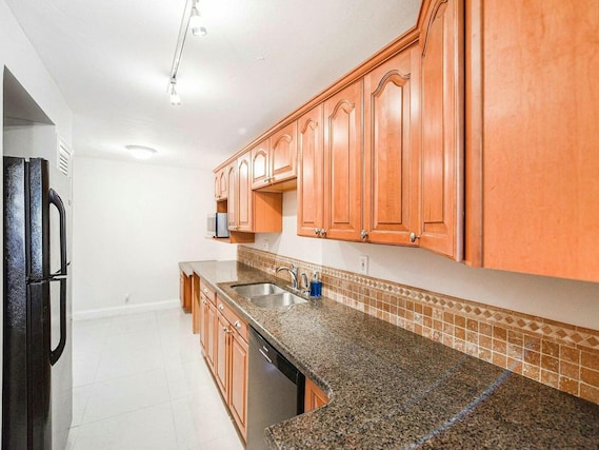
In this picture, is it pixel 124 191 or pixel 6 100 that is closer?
pixel 6 100

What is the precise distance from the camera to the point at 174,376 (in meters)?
2.54

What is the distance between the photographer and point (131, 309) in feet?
13.6

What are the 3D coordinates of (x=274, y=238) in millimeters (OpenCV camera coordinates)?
(-271, 145, 2903)

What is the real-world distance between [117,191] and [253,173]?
2.76 metres

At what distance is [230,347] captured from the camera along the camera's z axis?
1944mm

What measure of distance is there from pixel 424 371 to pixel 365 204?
0.73 metres

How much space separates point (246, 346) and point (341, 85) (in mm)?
1585

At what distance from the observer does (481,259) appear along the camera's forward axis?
26.7 inches

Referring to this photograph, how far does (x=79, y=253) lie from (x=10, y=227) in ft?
11.0

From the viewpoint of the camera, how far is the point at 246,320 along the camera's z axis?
165cm

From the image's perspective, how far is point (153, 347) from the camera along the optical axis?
312cm

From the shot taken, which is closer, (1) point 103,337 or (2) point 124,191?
(1) point 103,337

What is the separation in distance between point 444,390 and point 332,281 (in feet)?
3.62

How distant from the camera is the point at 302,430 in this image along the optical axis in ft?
2.47

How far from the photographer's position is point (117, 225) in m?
4.07

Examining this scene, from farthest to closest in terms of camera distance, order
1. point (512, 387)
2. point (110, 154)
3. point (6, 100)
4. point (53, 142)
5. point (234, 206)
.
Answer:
point (110, 154)
point (234, 206)
point (53, 142)
point (6, 100)
point (512, 387)

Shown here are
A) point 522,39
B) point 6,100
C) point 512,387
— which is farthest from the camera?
point 6,100

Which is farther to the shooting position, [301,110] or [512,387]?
[301,110]

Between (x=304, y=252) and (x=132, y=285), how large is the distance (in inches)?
128

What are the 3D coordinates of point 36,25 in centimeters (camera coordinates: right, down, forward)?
(-119, -90, 122)

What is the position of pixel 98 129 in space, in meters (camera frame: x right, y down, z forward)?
(-1.96, -0.93, 2.63)

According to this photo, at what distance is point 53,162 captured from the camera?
164 cm
